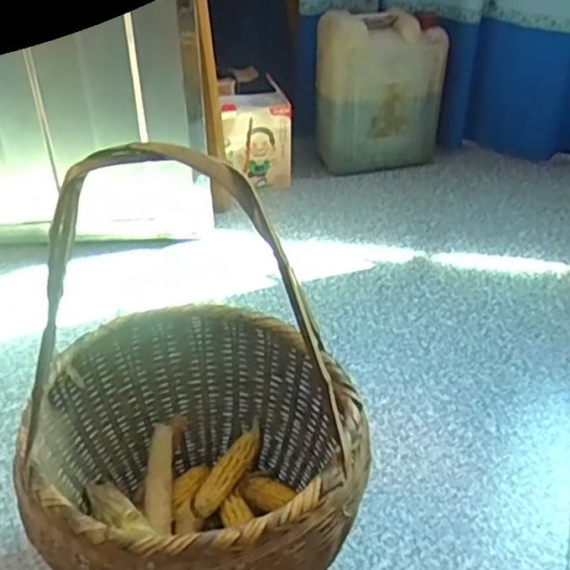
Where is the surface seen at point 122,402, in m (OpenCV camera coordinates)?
(-0.237, 0.172, 0.966)

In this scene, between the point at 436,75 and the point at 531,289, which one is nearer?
the point at 531,289

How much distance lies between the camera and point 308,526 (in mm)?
662

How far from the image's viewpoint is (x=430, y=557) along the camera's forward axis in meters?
0.947

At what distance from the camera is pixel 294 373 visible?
37.42 inches

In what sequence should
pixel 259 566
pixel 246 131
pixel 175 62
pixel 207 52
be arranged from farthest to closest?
pixel 246 131 > pixel 207 52 > pixel 175 62 > pixel 259 566

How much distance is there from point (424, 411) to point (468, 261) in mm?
511

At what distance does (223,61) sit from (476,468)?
153.5 cm

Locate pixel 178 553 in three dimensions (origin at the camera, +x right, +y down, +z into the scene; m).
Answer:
(-0.098, 0.249, 0.613)

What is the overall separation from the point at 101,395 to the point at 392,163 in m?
1.233

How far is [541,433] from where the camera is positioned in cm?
114.4

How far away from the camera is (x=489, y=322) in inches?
54.18

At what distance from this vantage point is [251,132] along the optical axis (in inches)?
68.65

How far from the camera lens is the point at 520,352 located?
4.269 feet

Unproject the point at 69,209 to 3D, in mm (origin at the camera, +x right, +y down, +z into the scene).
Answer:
(-201, -71, 619)

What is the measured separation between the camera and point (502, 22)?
1740 millimetres

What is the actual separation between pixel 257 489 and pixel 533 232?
1.043 m

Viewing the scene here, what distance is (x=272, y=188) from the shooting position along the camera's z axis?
181.3cm

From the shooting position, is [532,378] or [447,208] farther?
[447,208]

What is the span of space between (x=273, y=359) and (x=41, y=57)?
0.859m

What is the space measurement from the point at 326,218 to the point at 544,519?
0.922 metres

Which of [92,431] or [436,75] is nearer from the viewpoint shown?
[92,431]

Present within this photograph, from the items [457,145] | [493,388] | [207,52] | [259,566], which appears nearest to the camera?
[259,566]
